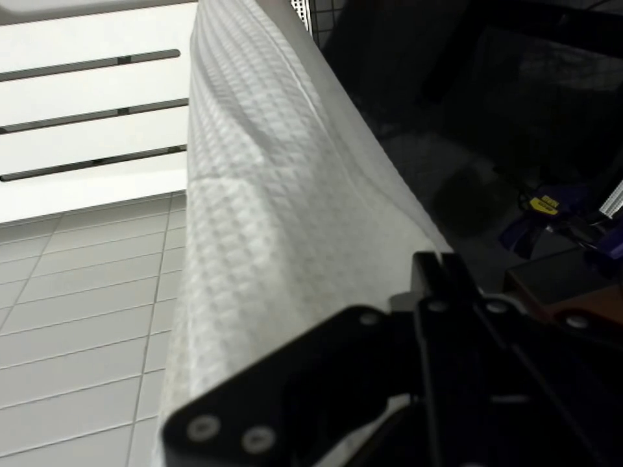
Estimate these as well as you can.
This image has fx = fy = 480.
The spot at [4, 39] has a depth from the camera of 34.4 inches.
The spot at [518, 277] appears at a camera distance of 78.2 inches.
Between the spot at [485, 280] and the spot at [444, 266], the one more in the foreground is the spot at [444, 266].
